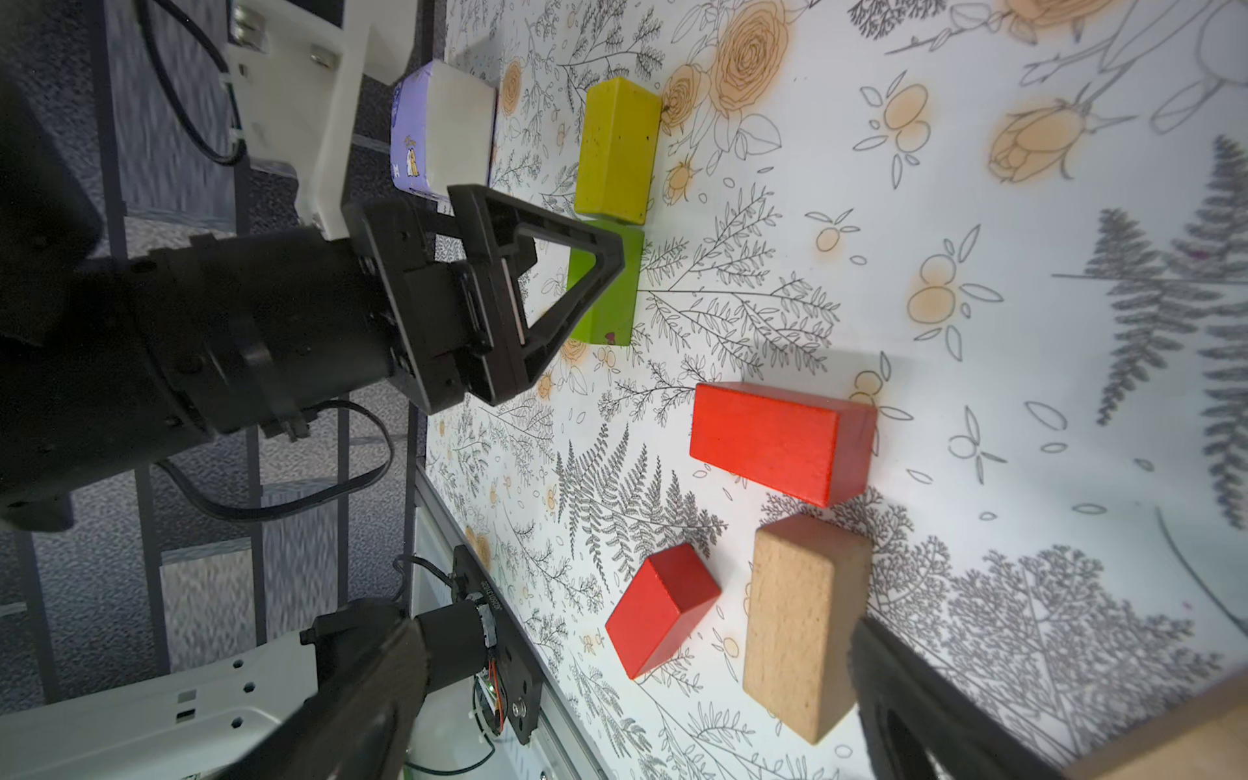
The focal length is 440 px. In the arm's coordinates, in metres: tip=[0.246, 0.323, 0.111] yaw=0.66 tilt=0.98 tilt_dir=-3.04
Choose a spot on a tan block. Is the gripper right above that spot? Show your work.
Tan block: pixel (812, 561)
Spot straight below the gripper: (811, 562)
Gap right in the picture ~ 0.000 m
Gap up in the picture ~ 0.000 m
Picture right, in the arm's axes = (cos(yaw), sin(yaw)) = (cos(0.66), sin(0.66)) = (0.790, 0.613)
Picture up, in the arm's axes = (-sin(yaw), cos(yaw)) = (-0.613, 0.790)
Move = gap right * picture right + gap up * picture up = 0.000 * (0.790, 0.613) + 0.000 * (-0.613, 0.790) = (0.000, 0.000) m
New position = tip + move = (0.246, 0.323) + (0.000, 0.000) = (0.246, 0.323) m
Length of the move = sqrt(0.000**2 + 0.000**2) = 0.000 m
Lined up (within 0.02 m)? 0.000 < 0.02, so yes
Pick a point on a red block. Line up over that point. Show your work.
Red block: pixel (790, 440)
Spot straight below the gripper: (811, 562)
Gap right in the picture ~ -0.007 m
Gap up in the picture ~ 0.036 m
Picture right, in the arm's axes = (cos(yaw), sin(yaw)) = (cos(0.66), sin(0.66)) = (0.790, 0.613)
Picture up, in the arm's axes = (-sin(yaw), cos(yaw)) = (-0.613, 0.790)
Move = gap right * picture right + gap up * picture up = -0.007 * (0.790, 0.613) + 0.036 * (-0.613, 0.790) = (-0.028, 0.024) m
New position = tip + move = (0.246, 0.323) + (-0.028, 0.024) = (0.218, 0.347) m
Length of the move = sqrt((-0.028)**2 + 0.024**2) = 0.037 m
Lined up to begin with (within 0.02 m)? 0.037 >= 0.02, so no
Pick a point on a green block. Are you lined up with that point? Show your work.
Green block: pixel (604, 326)
Spot straight below the gripper: (811, 562)
Gap right in the picture ~ -0.125 m
Gap up in the picture ~ 0.084 m
Picture right, in the arm's axes = (cos(yaw), sin(yaw)) = (cos(0.66), sin(0.66)) = (0.790, 0.613)
Picture up, in the arm's axes = (-sin(yaw), cos(yaw)) = (-0.613, 0.790)
Move = gap right * picture right + gap up * picture up = -0.125 * (0.790, 0.613) + 0.084 * (-0.613, 0.790) = (-0.150, -0.010) m
New position = tip + move = (0.246, 0.323) + (-0.150, -0.010) = (0.096, 0.313) m
Length of the move = sqrt((-0.150)**2 + (-0.010)**2) = 0.150 m
Lined up (within 0.02 m)? 0.150 >= 0.02, so no
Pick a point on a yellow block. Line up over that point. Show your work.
Yellow block: pixel (621, 109)
Spot straight below the gripper: (811, 562)
Gap right in the picture ~ -0.101 m
Gap up in the picture ~ 0.182 m
Picture right, in the arm's axes = (cos(yaw), sin(yaw)) = (cos(0.66), sin(0.66)) = (0.790, 0.613)
Picture up, in the arm's axes = (-sin(yaw), cos(yaw)) = (-0.613, 0.790)
Move = gap right * picture right + gap up * picture up = -0.101 * (0.790, 0.613) + 0.182 * (-0.613, 0.790) = (-0.191, 0.082) m
New position = tip + move = (0.246, 0.323) + (-0.191, 0.082) = (0.055, 0.405) m
Length of the move = sqrt((-0.191)**2 + 0.082**2) = 0.208 m
Lined up to begin with (within 0.02 m)? 0.208 >= 0.02, so no
